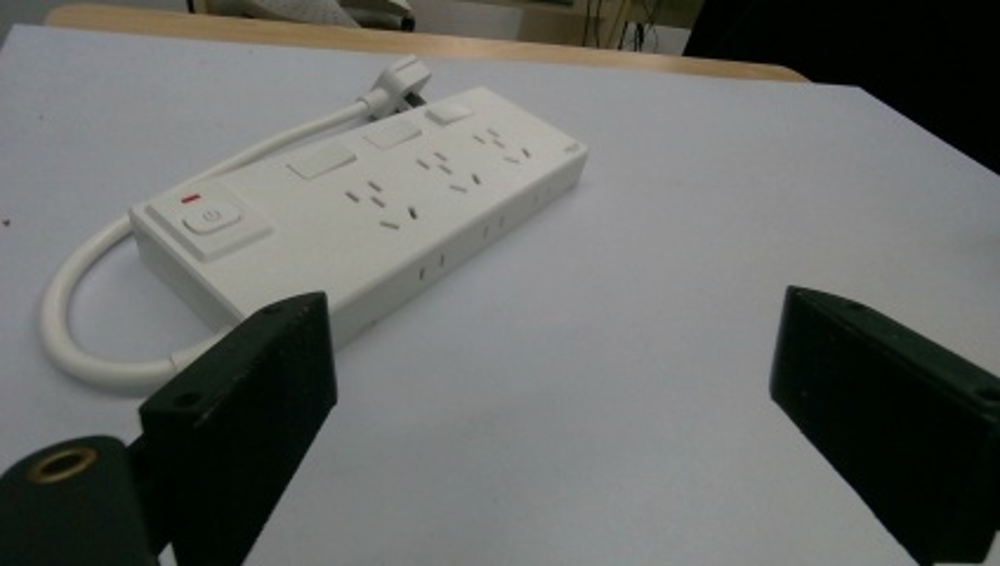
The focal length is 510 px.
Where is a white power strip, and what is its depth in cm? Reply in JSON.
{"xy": [352, 218], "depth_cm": 21.1}
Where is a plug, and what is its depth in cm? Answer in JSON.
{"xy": [397, 88], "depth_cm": 29.0}
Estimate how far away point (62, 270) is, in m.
0.182
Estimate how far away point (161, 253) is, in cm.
18.4
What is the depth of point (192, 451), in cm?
6.1
